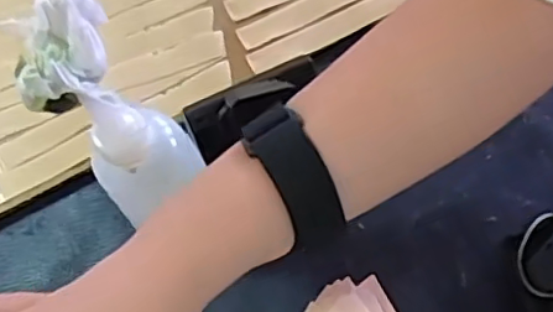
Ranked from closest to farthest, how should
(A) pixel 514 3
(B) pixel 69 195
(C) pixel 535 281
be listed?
1. (A) pixel 514 3
2. (C) pixel 535 281
3. (B) pixel 69 195

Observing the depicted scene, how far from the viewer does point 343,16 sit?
507mm

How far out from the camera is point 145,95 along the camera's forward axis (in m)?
0.496

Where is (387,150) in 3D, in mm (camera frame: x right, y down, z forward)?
(50, -3, 311)

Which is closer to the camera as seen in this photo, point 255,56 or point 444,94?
point 444,94

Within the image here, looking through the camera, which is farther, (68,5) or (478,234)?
(478,234)

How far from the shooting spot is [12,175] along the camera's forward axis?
488 millimetres

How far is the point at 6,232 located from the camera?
482mm

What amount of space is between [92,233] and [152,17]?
6.28 inches

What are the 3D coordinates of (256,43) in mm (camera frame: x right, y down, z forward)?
(-14, -80, 505)

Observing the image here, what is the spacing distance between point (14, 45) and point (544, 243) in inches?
15.31

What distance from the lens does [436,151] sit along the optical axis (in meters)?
0.319

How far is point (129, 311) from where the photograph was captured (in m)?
0.291

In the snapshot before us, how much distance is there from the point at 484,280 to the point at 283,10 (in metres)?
0.239

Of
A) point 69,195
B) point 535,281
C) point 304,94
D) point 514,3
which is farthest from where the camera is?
point 69,195

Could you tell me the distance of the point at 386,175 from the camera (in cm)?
31.8

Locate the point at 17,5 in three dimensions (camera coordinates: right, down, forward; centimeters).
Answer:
(-19.0, -11.2, 54.2)

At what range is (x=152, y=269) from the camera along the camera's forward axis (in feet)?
0.961

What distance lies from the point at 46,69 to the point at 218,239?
10.0cm

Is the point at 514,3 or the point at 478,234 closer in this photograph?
the point at 514,3

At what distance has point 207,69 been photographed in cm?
50.2

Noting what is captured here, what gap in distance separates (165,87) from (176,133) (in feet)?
0.313

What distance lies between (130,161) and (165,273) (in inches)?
3.92
